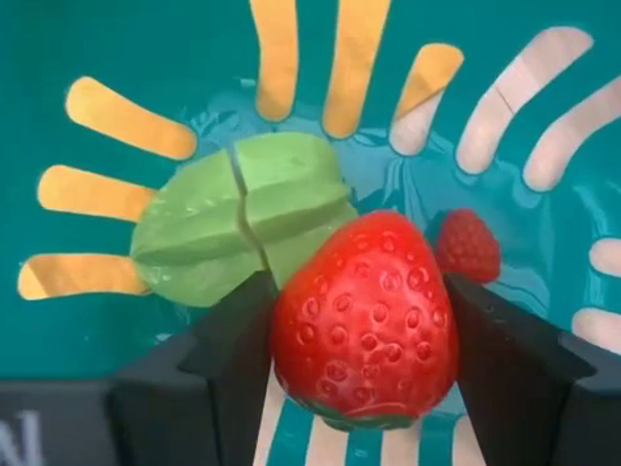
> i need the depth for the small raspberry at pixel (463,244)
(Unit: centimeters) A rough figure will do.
15 cm
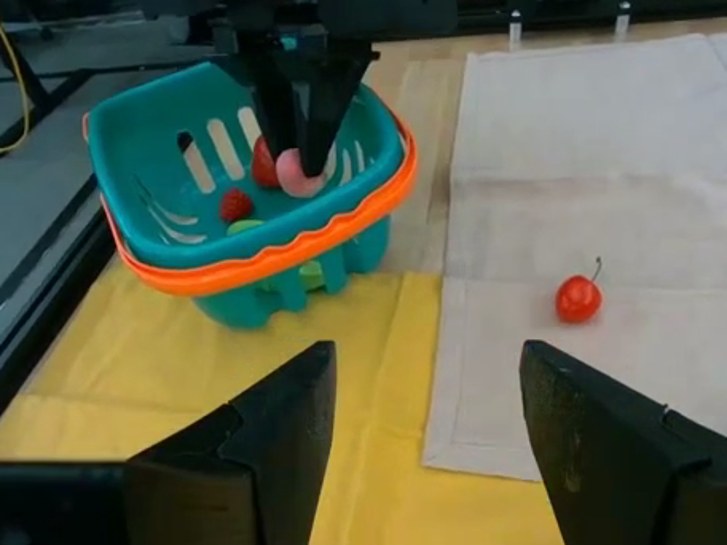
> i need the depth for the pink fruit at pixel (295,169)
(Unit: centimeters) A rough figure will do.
32 cm
